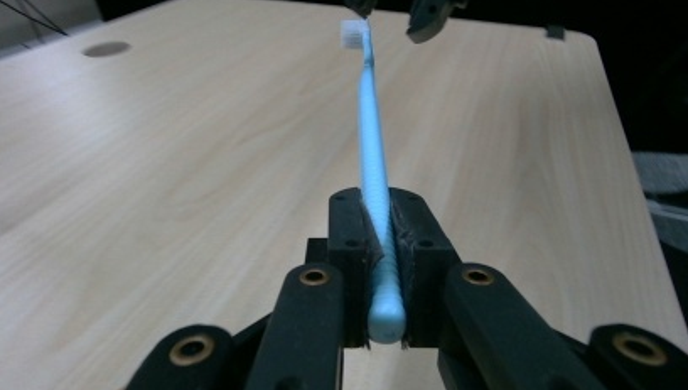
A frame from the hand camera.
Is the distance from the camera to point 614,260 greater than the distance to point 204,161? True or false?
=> False.
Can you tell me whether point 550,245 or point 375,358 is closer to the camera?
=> Point 375,358.
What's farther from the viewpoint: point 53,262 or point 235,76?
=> Point 235,76.
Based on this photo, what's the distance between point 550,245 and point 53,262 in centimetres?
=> 25.8 cm.
